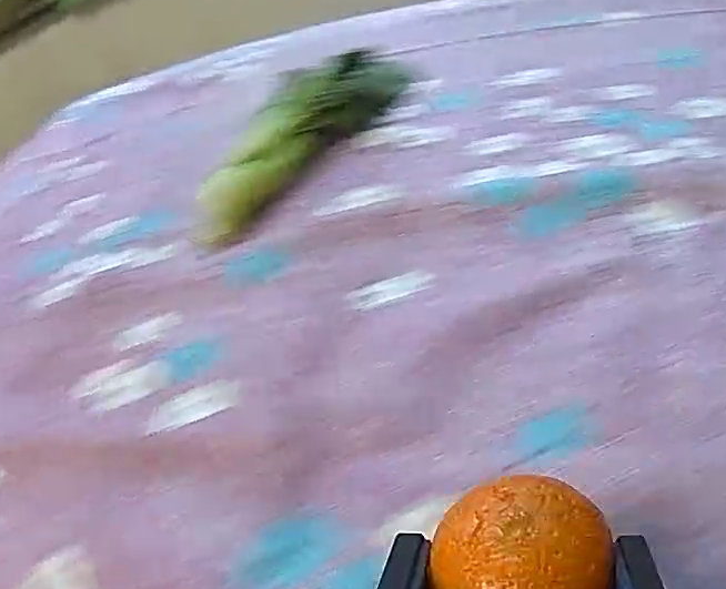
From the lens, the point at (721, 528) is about 6 inches away.
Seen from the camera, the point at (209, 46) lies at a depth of 53 inches.
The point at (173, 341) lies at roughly 11 inches from the camera.
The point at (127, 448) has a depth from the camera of 9 inches.
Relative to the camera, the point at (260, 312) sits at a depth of 11 inches.
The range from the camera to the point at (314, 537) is 7 inches.
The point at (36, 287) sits 15 inches from the camera.
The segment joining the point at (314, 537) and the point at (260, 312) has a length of 4 inches.
